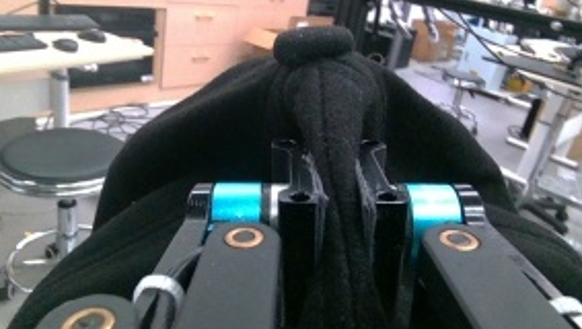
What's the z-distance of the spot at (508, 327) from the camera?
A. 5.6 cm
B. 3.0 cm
A
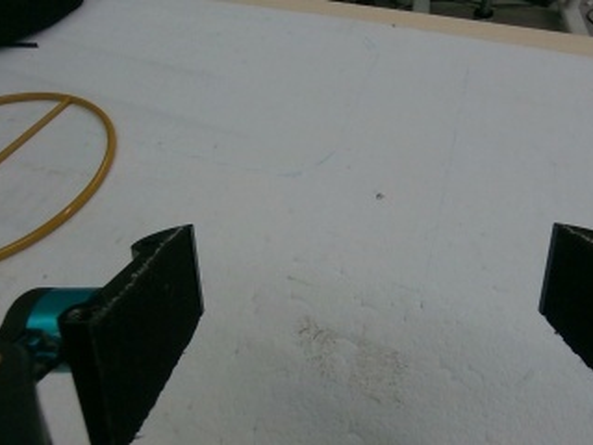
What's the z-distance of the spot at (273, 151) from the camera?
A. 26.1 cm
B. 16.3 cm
A
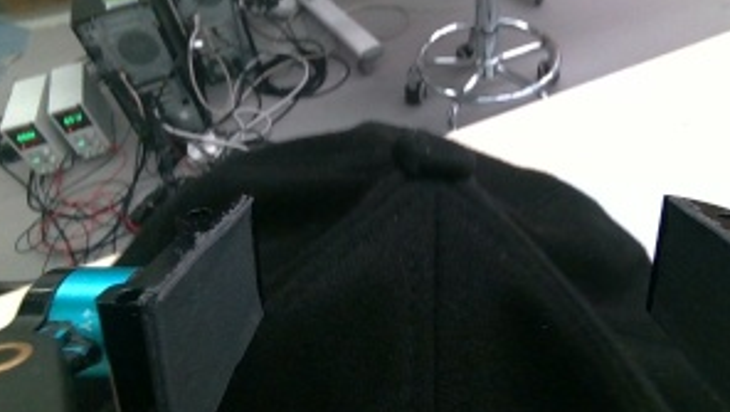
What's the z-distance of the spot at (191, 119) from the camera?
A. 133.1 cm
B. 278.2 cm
A
